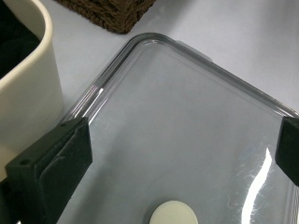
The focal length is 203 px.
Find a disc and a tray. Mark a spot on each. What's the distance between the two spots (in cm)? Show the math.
Disc: pixel (173, 214), depth ≈ 13.8 cm
Tray: pixel (189, 93), depth ≈ 18.6 cm
Difference in the image plane ≈ 8.8 cm
Depth difference = 18.6 - 13.8 = 4.8 cm
Straight-line distance = √(difference in the image plane² + depth difference²) = √(8.8² + 4.8²) = 10.0 cm
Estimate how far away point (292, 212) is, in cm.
16.8
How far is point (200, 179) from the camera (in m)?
0.157
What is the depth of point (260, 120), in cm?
19.7
